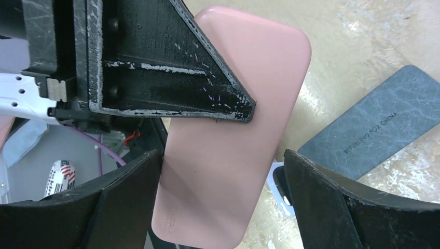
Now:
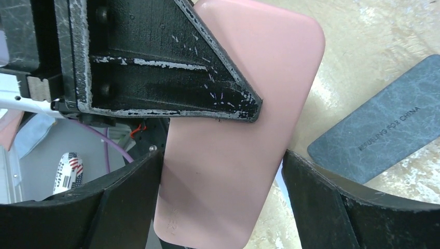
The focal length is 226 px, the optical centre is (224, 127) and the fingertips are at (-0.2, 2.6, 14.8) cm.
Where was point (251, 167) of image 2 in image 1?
[245, 166]
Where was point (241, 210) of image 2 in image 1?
[236, 206]
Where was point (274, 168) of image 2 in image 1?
[266, 168]
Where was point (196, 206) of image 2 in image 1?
[195, 203]
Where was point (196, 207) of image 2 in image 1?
[195, 205]
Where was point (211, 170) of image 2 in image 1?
[209, 169]
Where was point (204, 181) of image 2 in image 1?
[201, 179]
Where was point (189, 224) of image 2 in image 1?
[186, 222]
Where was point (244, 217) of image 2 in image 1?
[240, 214]
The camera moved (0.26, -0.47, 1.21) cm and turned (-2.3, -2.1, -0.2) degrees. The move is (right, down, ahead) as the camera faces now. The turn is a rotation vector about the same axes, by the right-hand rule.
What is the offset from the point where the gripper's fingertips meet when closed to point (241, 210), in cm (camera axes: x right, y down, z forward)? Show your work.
In image 1: (236, 206)
Lens distortion: small
Corrected for the turn = (236, 206) rotated by (2.3, 2.1, 0.2) degrees = (244, 196)
Shift in y = 196 − 210 = -14 px
Pixels from centre = 196 − 127 = 69 px
Depth = (focal length × move down − pixels from centre × move ahead) ÷ shift = (226 × (-0.47) − 69 × 1.21) ÷ (-14) = (-106.22 − 83.49) ÷ (-14) = -189.71 ÷ (-14) = 13.6 cm
Right of the camera = (x − centre x) × depth ÷ focal length = (241 − 224) × 13.6 ÷ 226 = 1.0 cm
Down from the camera = (y − centre y) × depth ÷ focal length = (210 − 127) × 13.6 ÷ 226 = 5.0 cm
Offset = (right, down, depth) − fingertips = (1.0, 5.0, 13.6) − (-0.2, 2.6, 14.8) = (1.2, 2.4, -1.2) cm
Between the fingers? maybe
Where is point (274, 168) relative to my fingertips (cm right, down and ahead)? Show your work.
In image 1: (266, 168)
Lens distortion: small
Corrected for the turn = (266, 168) rotated by (2.3, 2.1, 0.2) degrees = (274, 159)
Shift in y = 159 − 168 = -9 px, too small to triangulate
Estimated depth ≈ 13.2 cm
Right of the camera = (x − centre x) × depth ÷ focal length = (274 − 224) × 13.2 ÷ 226 = 2.9 cm
Down from the camera = (y − centre y) × depth ÷ focal length = (168 − 127) × 13.2 ÷ 226 = 2.4 cm
Offset = (right, down, depth) − fingertips = (2.9, 2.4, 13.2) − (-0.2, 2.6, 14.8) = (3.1, -0.2, -1.6) cm
Between the fingers? maybe
